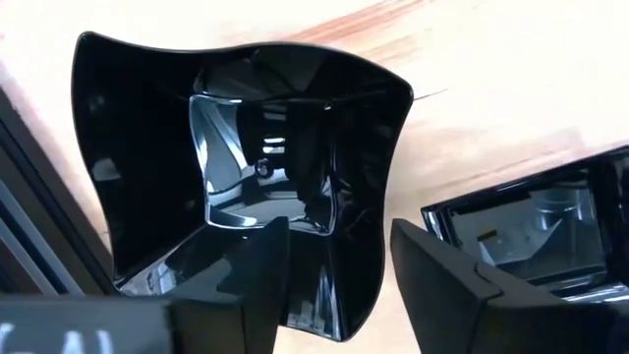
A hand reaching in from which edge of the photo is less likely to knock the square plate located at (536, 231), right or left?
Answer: Left.
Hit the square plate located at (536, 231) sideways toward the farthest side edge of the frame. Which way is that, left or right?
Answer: Left.
